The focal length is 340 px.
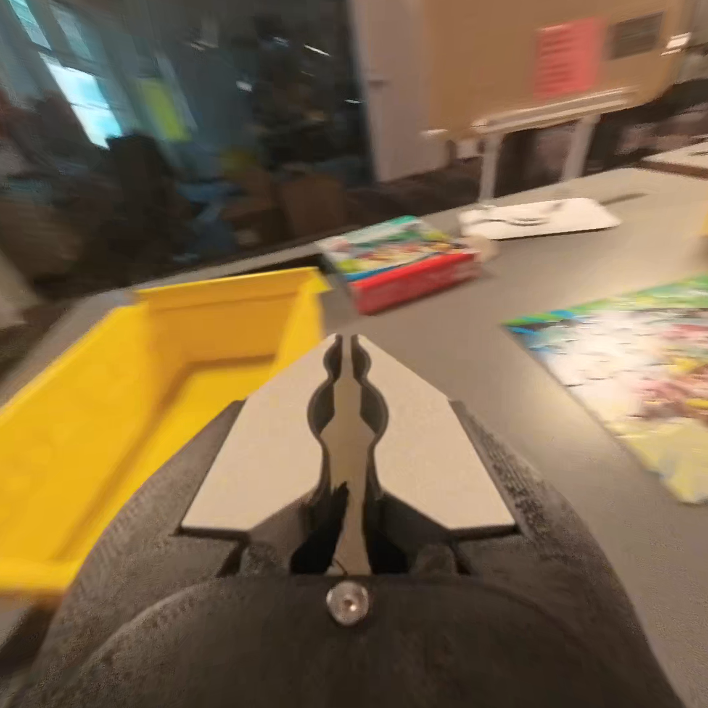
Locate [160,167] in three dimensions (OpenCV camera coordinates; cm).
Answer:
(-188.4, -181.0, 341.8)

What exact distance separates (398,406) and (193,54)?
4589mm

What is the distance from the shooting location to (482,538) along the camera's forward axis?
6.1 cm

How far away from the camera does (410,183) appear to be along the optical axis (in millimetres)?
3785

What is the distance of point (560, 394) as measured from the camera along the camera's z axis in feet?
0.994

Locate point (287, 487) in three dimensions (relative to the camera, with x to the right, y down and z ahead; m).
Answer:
(-0.014, 0.029, 0.070)

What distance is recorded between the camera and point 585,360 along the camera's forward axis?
0.331 metres

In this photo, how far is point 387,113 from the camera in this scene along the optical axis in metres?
3.684

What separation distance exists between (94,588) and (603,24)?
0.762 m

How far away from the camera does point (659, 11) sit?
1.600 ft

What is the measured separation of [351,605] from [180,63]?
4642 millimetres

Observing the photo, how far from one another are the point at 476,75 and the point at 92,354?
0.618 m

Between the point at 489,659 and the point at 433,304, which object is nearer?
the point at 489,659

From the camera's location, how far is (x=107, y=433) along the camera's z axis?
312mm

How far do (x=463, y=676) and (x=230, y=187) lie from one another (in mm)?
4100

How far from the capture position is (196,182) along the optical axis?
11.964 ft

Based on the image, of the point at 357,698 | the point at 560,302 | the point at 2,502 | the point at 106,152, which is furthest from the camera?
the point at 106,152

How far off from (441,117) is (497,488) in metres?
0.612

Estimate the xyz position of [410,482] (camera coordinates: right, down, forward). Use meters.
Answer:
(0.012, 0.028, 0.072)

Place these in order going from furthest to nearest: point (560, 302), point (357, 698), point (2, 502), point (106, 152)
point (106, 152) → point (560, 302) → point (2, 502) → point (357, 698)

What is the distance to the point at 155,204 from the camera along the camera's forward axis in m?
3.447

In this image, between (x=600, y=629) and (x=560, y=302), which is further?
(x=560, y=302)
